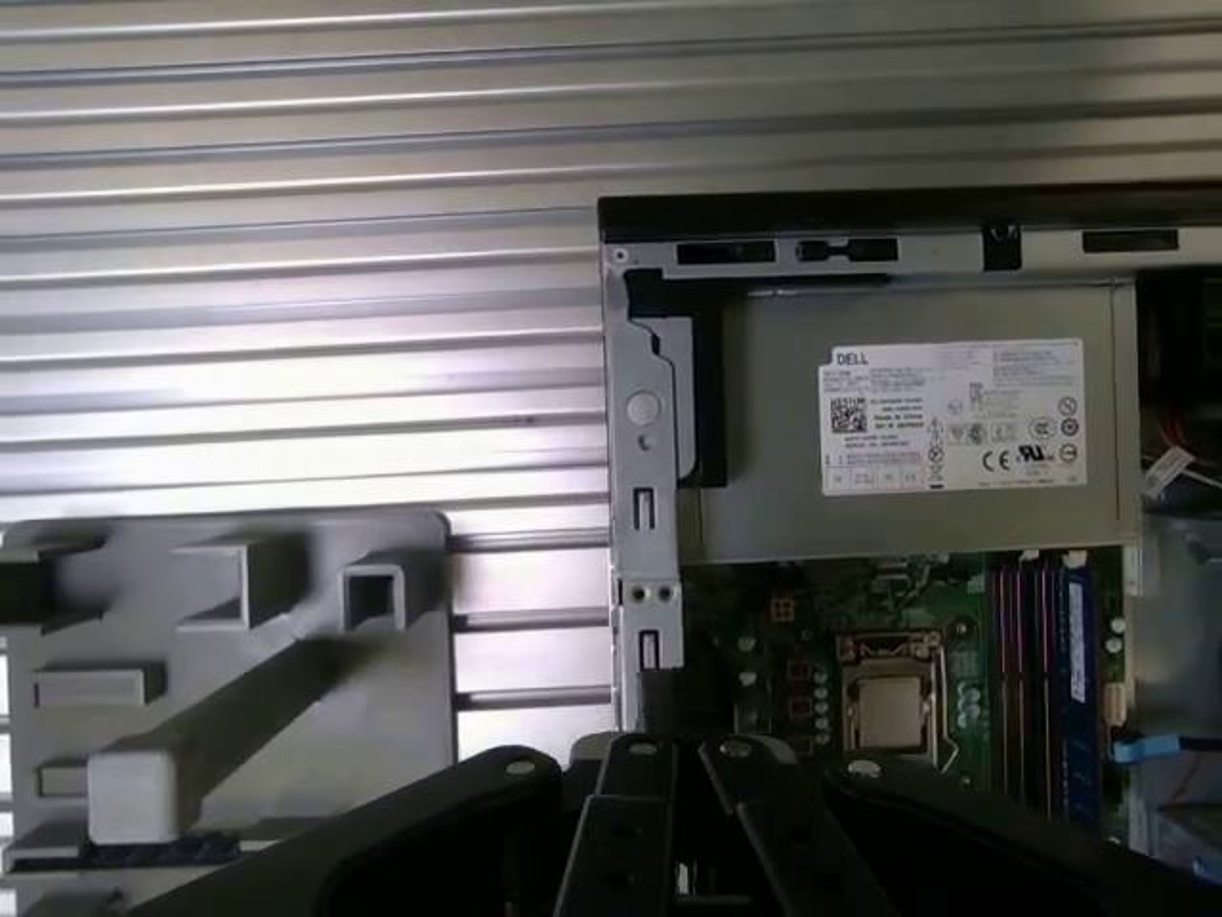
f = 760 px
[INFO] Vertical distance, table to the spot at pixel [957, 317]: 15.1 centimetres
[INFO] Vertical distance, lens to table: 36.9 centimetres
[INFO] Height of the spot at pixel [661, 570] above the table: 16.8 centimetres
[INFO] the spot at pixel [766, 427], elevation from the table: 15.3 centimetres
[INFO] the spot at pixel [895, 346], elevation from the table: 15.2 centimetres
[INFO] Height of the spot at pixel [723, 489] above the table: 15.3 centimetres
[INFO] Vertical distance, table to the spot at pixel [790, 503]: 15.2 centimetres
